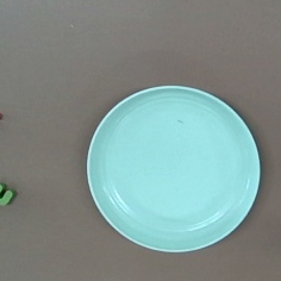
the green plate at pixel 173,169 width:
199 mm
